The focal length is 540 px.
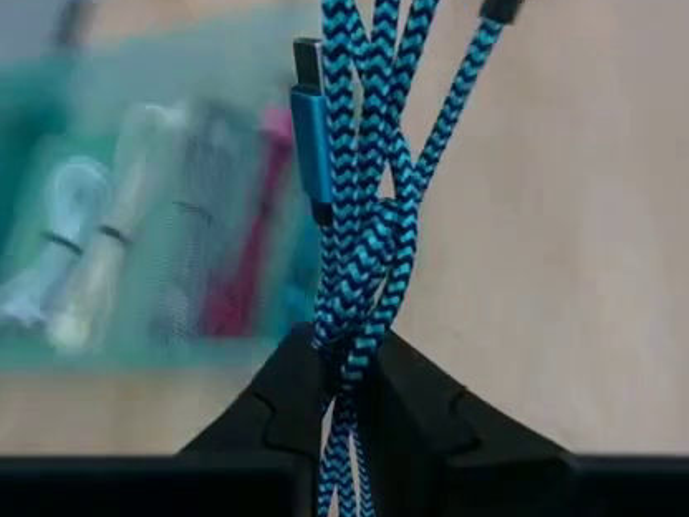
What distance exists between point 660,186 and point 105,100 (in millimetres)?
364

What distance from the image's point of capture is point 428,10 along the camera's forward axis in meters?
0.089

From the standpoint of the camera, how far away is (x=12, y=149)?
0.357 meters

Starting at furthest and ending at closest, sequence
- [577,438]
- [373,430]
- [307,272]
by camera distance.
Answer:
1. [307,272]
2. [577,438]
3. [373,430]

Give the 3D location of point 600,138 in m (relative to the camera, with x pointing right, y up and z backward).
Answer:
(0.135, 0.064, -0.299)

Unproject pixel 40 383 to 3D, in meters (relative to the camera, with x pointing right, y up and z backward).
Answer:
(-0.185, -0.077, -0.305)

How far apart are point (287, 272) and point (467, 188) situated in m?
0.110

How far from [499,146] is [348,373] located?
0.820ft

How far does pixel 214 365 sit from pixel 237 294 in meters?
0.042

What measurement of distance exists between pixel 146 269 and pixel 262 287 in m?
0.081

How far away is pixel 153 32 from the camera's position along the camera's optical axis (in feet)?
1.325

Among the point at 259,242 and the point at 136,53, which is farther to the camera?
the point at 136,53

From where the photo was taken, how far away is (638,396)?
0.248 m

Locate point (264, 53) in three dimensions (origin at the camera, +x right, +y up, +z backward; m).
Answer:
(-0.057, 0.144, -0.370)

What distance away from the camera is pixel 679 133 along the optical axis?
0.958 feet

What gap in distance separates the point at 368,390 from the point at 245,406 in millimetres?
23

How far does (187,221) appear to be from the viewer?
32.9 cm

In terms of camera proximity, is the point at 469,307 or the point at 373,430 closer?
the point at 373,430

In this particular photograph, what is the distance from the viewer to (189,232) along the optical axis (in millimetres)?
326

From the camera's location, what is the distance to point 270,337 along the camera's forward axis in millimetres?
285

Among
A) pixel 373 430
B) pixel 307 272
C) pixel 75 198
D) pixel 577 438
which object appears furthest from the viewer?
pixel 75 198

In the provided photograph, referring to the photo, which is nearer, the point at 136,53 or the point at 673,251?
the point at 673,251

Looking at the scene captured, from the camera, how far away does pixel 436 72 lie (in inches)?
13.33
